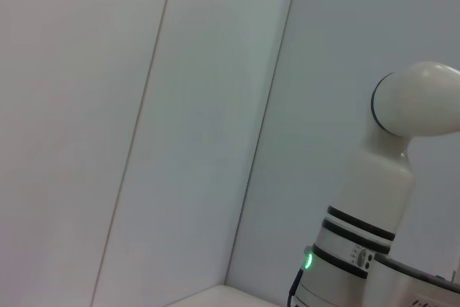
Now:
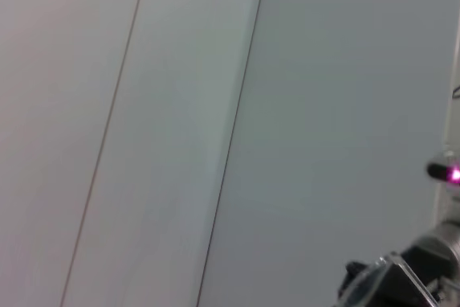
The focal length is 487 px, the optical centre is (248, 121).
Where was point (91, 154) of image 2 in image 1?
[141, 69]
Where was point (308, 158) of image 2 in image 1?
[354, 87]
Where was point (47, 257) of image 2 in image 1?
[102, 165]
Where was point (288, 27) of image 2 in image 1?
out of view
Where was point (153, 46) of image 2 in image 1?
out of view
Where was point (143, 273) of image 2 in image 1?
[189, 189]
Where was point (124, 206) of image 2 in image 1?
[172, 123]
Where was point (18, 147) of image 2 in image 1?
[73, 56]
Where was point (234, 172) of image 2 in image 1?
[278, 99]
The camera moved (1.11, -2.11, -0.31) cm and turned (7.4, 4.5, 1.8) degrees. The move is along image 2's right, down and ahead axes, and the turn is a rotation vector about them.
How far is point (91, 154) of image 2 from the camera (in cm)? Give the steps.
Match in image 1: (141, 69)
Lens distortion: small
Without the rotation = (141, 69) rotated by (-7.4, -4.5, -1.8) degrees = (100, 136)
Disparity in y = 136 − 154 = -18 px
Pixels from centre = 136 − 121 = 15 px
Depth = (focal length × move down − pixels from centre × move ahead) ÷ disparity = (487 × (-2.11) − 15 × (-0.31)) ÷ (-18) = (-1027.57 − (-4.65)) ÷ (-18) = -1022.92 ÷ (-18) = 56.8 cm
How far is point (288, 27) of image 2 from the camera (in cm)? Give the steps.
Match in image 1: out of view, so can't triangulate
Depth ≈ 97.0 cm
